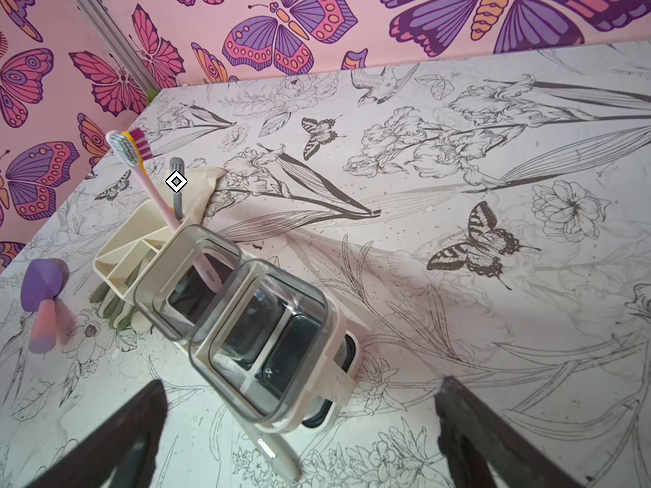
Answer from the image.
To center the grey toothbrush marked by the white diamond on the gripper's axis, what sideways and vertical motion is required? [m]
Adjust 0.096 m to the left and 0.032 m up.
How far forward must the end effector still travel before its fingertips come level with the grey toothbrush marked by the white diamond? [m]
Estimated 0.141 m.
